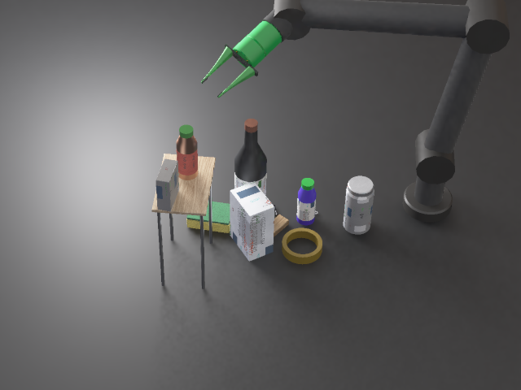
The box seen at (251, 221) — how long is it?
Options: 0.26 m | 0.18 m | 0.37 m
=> 0.18 m
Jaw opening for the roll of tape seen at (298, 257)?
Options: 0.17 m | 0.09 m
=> 0.09 m
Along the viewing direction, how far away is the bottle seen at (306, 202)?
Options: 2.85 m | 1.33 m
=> 2.85 m
